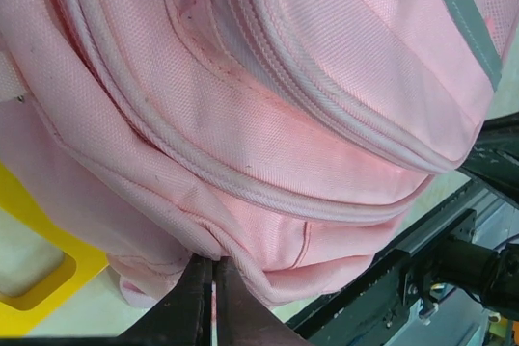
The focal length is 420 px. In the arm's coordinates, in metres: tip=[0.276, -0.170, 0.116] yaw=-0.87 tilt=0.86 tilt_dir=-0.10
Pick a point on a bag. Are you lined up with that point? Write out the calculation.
Bag: pixel (232, 119)
Where the gripper would land if lowered vertically: (93, 204)
Offset right in the image ≈ -0.001 m
Offset up in the image ≈ 0.053 m
Image right, in the arm's axes = (cos(yaw), sin(yaw)) = (cos(-0.87), sin(-0.87)) = (0.645, -0.764)
Image up, in the arm's axes = (-sin(yaw), cos(yaw)) = (0.764, 0.645)
Move = offset right · image right + offset up · image up = -0.001 · (0.645, -0.764) + 0.053 · (0.764, 0.645) = (0.040, 0.035) m
New position = tip + move = (0.276, -0.170) + (0.040, 0.035) = (0.316, -0.135) m
Length of the move = √(0.040² + 0.035²) = 0.053 m
Lined up (within 0.02 m)? 0.053 ≥ 0.02, so no
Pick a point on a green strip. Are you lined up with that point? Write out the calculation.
Green strip: pixel (461, 10)
Where the gripper would land if lowered vertically: (93, 204)
Offset right in the image ≈ 0.096 m
Offset up in the image ≈ 0.089 m
Image right, in the arm's axes = (cos(yaw), sin(yaw)) = (cos(-0.87), sin(-0.87)) = (0.645, -0.764)
Image up, in the arm's axes = (-sin(yaw), cos(yaw)) = (0.764, 0.645)
Move = offset right · image right + offset up · image up = 0.096 · (0.645, -0.764) + 0.089 · (0.764, 0.645) = (0.130, -0.016) m
New position = tip + move = (0.276, -0.170) + (0.130, -0.016) = (0.406, -0.186) m
Length of the move = √(0.130² + (-0.016)²) = 0.131 m
Lined up (within 0.02 m)? 0.131 ≥ 0.02, so no
